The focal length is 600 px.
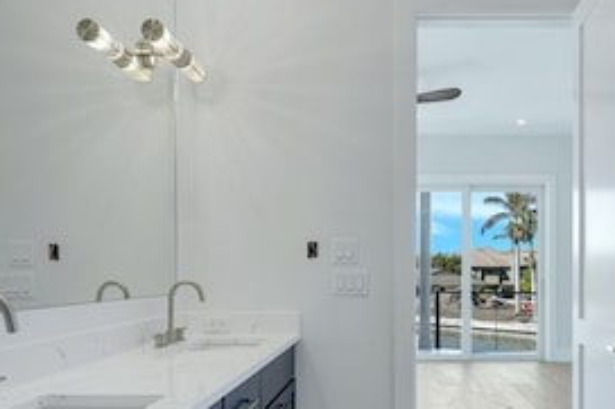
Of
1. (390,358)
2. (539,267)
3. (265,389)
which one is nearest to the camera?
(265,389)

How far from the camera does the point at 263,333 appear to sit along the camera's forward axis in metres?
2.79

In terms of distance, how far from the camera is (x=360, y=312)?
277 cm

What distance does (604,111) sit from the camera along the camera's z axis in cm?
222

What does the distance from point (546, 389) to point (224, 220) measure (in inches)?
156

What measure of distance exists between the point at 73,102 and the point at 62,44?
0.18 meters

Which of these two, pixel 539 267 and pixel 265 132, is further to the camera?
pixel 539 267

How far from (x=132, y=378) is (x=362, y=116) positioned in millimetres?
1608

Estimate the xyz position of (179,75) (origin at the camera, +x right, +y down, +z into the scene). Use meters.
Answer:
(-0.55, -0.56, 2.95)

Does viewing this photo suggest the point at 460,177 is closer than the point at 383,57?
No

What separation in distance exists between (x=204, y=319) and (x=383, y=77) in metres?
1.40

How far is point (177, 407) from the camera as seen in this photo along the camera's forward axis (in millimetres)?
1340

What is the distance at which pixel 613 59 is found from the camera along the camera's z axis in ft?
6.97

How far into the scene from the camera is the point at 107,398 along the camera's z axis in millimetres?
1549

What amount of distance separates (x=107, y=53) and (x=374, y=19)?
3.96 feet

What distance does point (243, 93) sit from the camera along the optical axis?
2.97m

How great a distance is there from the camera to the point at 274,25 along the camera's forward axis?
9.78ft

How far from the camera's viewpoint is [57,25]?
2096mm

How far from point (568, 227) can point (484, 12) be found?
16.3 ft

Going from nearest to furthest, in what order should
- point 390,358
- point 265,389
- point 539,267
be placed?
1. point 265,389
2. point 390,358
3. point 539,267

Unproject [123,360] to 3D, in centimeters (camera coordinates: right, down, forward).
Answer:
(-62, 56, 216)

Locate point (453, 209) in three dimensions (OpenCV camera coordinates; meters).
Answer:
(1.88, 0.08, 7.47)

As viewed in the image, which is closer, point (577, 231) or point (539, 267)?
point (577, 231)
